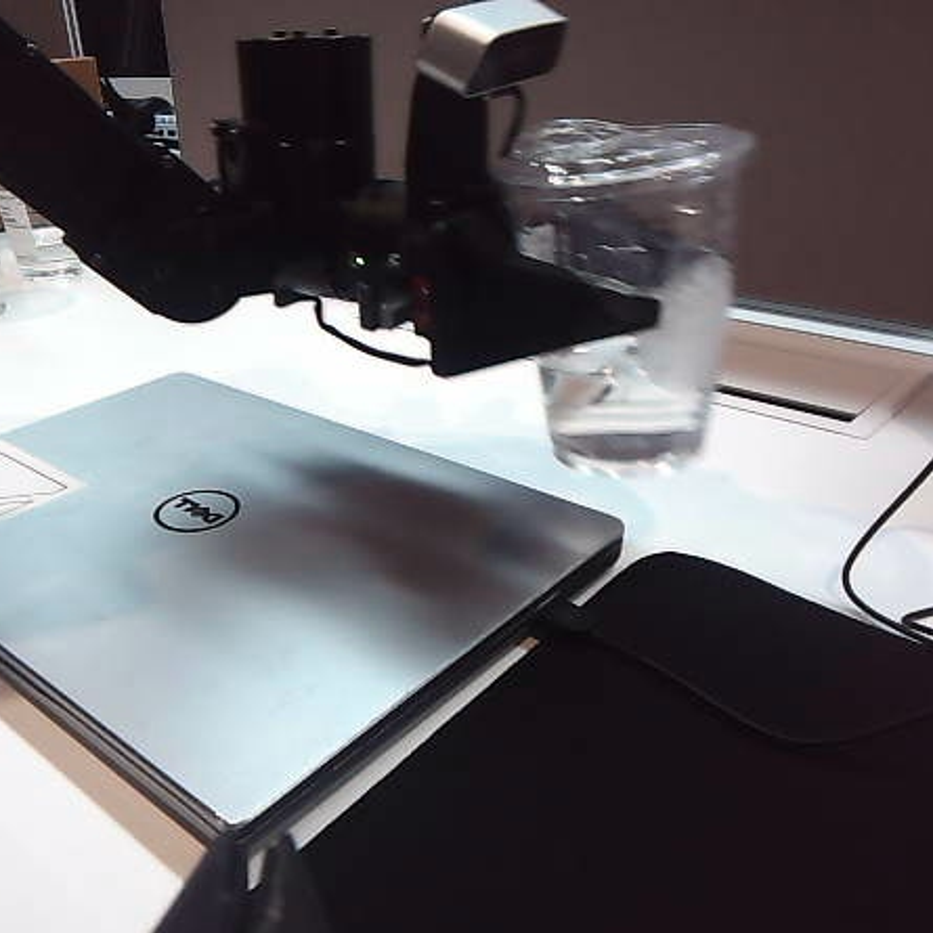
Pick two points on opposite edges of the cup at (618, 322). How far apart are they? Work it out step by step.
Real size: about 13.1 cm
Edge pixels: (613, 470), (625, 126)
Apparent size = sqrt((625 - 613)^2 + (470 - 126)^2) = 344 px
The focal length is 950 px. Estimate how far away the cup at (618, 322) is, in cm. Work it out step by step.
Depth = focal length * real size / apparent size = 950 * 13.1 / 344 = 36.2 cm
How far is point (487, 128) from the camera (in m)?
0.386
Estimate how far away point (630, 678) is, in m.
0.342
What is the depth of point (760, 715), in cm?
32.3
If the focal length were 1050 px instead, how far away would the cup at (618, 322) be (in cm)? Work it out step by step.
Depth = focal length * real size / apparent size = 1050 * 13.1 / 344 = 40.0 cm
